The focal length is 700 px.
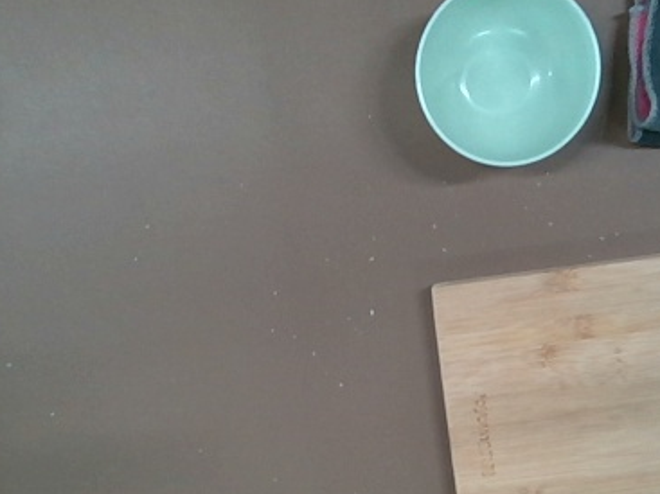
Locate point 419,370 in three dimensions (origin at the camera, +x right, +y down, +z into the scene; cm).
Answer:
(7.0, 9.7, 53.3)

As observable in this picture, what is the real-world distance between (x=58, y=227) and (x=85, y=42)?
0.14m

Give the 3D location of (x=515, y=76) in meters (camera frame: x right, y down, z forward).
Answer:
(0.130, -0.119, 0.487)

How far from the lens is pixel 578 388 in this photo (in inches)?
20.02

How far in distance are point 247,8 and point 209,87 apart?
0.202 ft

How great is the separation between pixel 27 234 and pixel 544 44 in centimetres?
40.1

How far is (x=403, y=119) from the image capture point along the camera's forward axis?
0.51 metres

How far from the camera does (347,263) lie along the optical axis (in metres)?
0.53

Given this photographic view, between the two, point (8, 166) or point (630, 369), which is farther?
point (8, 166)

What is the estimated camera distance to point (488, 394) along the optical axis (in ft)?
1.69

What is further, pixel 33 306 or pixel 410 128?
pixel 33 306

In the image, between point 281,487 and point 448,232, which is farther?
point 281,487

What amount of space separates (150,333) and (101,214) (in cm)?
9.6

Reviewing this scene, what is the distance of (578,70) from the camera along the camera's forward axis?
0.46m

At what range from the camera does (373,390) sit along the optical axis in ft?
1.77

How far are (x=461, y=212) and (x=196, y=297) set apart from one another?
21.1 centimetres

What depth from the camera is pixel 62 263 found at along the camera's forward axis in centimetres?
54.9

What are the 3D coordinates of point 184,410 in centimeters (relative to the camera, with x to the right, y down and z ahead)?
(-11.4, 13.0, 55.5)

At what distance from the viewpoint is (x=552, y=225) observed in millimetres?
511

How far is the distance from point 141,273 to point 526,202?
0.968 ft

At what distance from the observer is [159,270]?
543 millimetres
